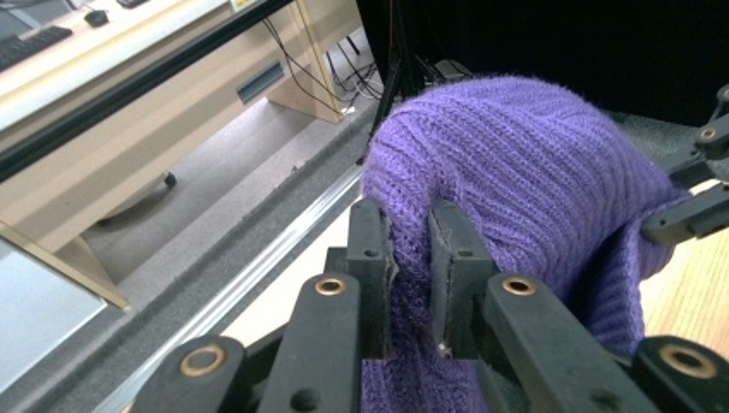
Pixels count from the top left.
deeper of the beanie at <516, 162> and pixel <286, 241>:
pixel <286, 241>
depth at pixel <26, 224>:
1073 mm
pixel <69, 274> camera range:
1181 mm
